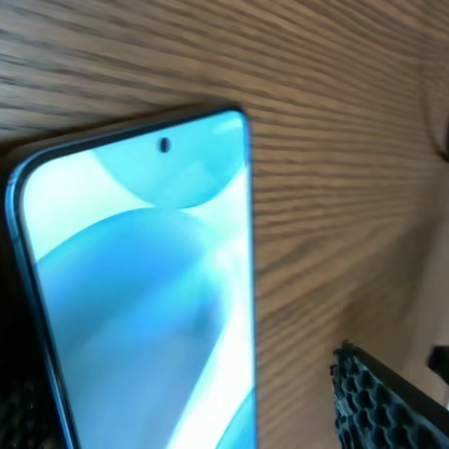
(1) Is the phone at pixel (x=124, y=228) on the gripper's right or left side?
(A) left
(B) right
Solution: A
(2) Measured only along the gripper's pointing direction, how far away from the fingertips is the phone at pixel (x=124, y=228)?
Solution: 0.3 inches.
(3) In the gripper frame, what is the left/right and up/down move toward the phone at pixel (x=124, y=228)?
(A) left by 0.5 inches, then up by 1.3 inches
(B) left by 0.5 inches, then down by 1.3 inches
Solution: A
